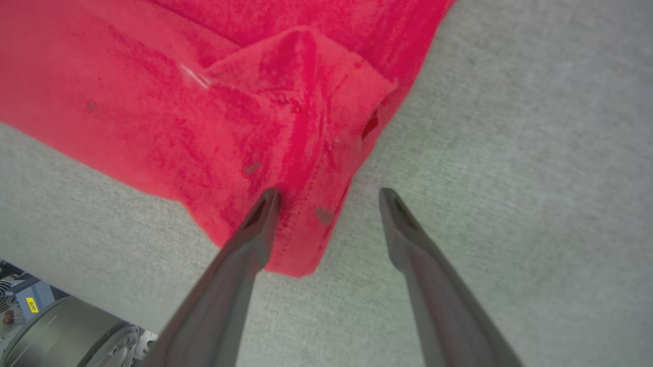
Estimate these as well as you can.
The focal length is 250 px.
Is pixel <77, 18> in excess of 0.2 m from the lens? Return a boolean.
False

